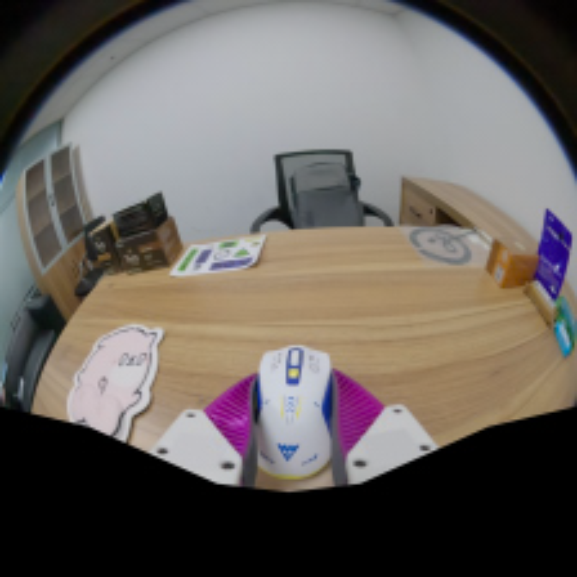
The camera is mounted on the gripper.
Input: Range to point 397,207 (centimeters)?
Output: 150.2
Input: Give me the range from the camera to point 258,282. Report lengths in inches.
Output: 15.0
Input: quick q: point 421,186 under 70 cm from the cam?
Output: no
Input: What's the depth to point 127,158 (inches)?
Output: 51.6
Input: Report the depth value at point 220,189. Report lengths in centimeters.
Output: 153.2
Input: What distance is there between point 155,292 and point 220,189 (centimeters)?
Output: 138.2
